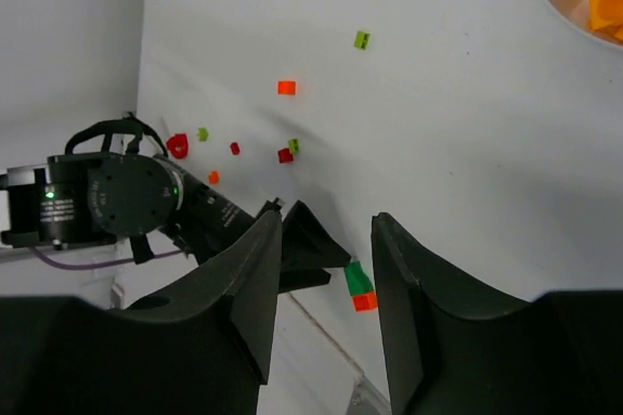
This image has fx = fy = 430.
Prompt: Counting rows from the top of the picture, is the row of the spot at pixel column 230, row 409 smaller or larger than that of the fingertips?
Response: The row number is larger for the spot at pixel column 230, row 409.

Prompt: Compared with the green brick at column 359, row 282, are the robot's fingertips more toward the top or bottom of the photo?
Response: The robot's fingertips are closer to the top edge than the green brick at column 359, row 282.

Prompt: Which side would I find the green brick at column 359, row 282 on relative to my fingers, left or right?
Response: Right for the green brick at column 359, row 282.

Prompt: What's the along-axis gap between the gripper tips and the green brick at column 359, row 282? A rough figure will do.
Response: Still 4 inches.

